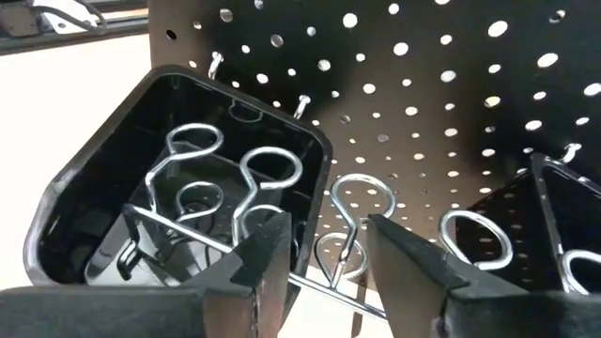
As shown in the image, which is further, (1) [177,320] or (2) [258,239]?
(2) [258,239]

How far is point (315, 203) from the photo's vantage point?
0.171 m

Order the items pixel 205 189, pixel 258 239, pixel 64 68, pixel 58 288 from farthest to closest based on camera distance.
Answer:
pixel 64 68 > pixel 205 189 > pixel 258 239 > pixel 58 288

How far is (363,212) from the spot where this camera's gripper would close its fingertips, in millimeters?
243

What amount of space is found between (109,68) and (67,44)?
0.064 metres

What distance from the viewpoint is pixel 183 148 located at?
193 millimetres

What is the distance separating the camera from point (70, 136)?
1.179ft

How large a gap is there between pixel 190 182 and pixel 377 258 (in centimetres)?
12.9

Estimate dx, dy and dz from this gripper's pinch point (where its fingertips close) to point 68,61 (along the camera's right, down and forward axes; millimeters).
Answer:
(-329, -167, 296)

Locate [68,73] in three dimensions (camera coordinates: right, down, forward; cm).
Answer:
(-31.1, -12.9, 39.7)

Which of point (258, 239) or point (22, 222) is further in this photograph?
point (22, 222)

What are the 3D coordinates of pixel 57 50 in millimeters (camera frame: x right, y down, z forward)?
(-335, -165, 409)

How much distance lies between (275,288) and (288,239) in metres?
0.018

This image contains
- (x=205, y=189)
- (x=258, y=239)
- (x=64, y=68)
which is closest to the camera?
(x=258, y=239)

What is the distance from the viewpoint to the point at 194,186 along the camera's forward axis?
0.181 meters

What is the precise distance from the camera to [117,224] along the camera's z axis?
6.40 inches

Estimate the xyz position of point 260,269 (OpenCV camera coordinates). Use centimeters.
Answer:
(-0.9, 2.1, 6.2)

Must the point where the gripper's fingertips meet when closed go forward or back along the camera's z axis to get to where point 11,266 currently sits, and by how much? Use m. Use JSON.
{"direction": "forward", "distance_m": 0.181}

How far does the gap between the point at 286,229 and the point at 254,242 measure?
0.047 feet

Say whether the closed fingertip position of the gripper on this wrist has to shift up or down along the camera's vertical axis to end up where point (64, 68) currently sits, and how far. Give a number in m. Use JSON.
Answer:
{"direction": "up", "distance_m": 0.155}

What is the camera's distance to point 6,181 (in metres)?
0.314

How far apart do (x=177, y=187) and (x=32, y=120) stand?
1.004 feet

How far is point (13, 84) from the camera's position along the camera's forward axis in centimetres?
36.3

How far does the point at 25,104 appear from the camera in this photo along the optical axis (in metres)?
0.357

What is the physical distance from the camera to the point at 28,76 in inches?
14.76

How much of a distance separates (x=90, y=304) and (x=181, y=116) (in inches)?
6.98
